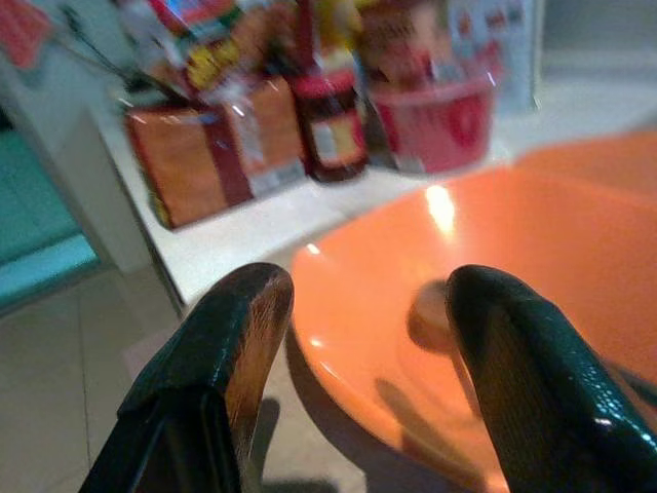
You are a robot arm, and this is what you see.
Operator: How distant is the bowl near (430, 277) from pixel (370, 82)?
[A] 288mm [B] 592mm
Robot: A
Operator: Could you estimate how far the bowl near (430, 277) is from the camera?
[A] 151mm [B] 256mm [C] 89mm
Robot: B
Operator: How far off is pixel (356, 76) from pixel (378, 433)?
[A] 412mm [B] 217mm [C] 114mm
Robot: A
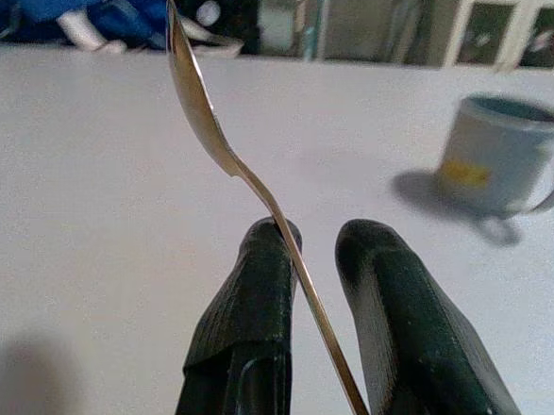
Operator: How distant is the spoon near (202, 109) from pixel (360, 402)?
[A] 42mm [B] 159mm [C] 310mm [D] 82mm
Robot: D
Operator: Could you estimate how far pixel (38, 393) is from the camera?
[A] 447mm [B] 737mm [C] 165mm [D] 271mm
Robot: C
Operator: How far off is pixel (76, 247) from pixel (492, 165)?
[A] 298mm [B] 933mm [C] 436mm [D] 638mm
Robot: A
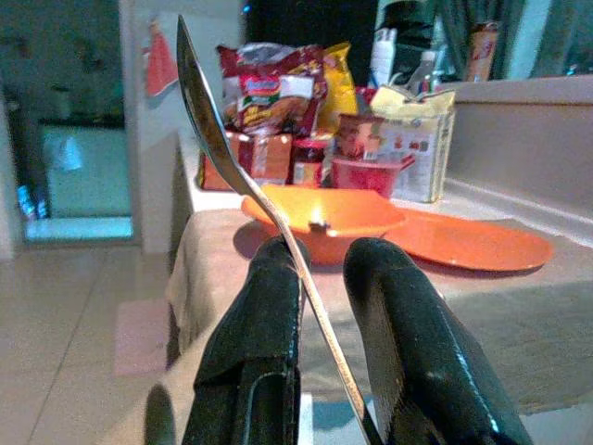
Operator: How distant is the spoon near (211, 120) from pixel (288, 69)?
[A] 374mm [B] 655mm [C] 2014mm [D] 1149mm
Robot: B
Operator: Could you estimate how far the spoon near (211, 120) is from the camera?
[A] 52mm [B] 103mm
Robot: B
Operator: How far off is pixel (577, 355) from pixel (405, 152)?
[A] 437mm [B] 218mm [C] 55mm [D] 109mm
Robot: A
